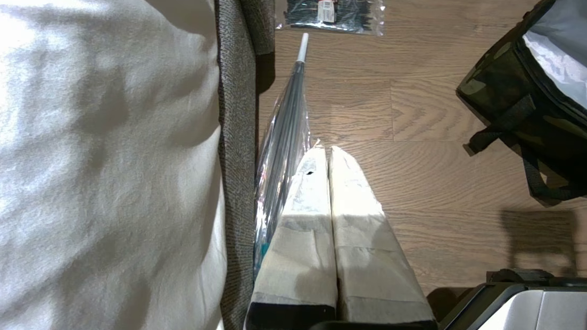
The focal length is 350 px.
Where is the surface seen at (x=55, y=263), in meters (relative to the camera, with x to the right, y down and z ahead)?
(-0.092, 0.038, 0.131)

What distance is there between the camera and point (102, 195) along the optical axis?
0.160 m

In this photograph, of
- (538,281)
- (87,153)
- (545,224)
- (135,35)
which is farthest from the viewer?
(545,224)

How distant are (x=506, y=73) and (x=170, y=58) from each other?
1.729ft

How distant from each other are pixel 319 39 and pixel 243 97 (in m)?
0.317

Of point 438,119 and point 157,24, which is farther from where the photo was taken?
point 438,119

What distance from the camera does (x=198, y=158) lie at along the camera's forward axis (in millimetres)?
266

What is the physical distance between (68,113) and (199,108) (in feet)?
0.431

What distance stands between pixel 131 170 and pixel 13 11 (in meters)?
0.085

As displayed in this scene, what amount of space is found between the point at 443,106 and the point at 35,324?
0.650 metres

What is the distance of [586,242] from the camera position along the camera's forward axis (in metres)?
0.578

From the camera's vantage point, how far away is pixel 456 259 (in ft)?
1.898

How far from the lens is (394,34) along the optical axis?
66.2 centimetres

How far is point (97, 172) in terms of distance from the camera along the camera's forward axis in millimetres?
157

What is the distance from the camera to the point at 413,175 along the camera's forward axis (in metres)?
0.608

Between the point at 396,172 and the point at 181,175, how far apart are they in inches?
17.82

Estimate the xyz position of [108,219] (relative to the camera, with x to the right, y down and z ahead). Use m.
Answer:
(-0.088, 0.026, 0.162)

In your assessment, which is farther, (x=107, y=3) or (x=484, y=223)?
(x=484, y=223)

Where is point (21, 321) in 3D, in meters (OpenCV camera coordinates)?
(-0.095, 0.055, 0.118)

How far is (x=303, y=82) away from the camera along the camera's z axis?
62.2cm

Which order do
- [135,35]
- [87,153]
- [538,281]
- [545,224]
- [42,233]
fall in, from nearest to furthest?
1. [42,233]
2. [87,153]
3. [135,35]
4. [538,281]
5. [545,224]

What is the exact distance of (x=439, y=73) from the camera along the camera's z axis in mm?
644

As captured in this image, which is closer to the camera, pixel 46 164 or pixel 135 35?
pixel 46 164
